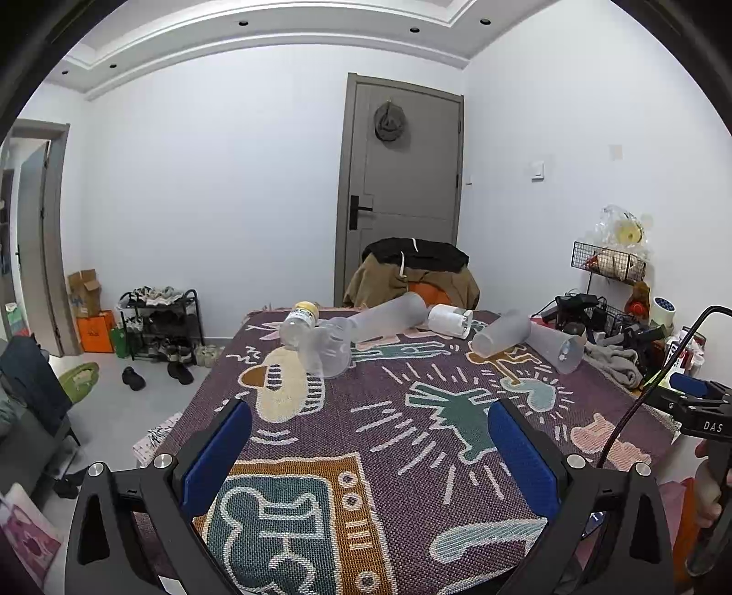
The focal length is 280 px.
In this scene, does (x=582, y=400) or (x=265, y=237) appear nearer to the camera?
(x=582, y=400)

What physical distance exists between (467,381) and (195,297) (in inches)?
74.93

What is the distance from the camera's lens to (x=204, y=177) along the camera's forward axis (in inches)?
59.15

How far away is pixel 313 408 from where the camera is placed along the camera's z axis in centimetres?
37.6

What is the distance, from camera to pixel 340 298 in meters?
1.989

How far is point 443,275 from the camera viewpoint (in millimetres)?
1272

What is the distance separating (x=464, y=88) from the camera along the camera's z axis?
1.529 meters

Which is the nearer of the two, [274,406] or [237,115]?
[274,406]

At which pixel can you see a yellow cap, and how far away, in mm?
[308, 306], 608 mm

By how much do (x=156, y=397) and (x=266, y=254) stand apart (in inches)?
46.87

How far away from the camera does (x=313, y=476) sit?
26.4 cm

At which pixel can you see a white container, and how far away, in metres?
(451, 316), 0.622 metres

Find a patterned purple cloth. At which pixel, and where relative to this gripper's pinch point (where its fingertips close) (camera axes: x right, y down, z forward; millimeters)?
[366,435], offset (-2, 112, 200)

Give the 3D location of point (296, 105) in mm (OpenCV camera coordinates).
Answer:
(-480, -1425, 1449)

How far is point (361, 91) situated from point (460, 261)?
1.391 metres

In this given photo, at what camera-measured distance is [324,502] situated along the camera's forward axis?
23.3cm

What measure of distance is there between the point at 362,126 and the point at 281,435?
6.273 feet

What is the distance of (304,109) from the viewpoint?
4.830ft

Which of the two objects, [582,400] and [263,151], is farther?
[263,151]

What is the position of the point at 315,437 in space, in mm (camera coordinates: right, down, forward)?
(-65, 149, 323)
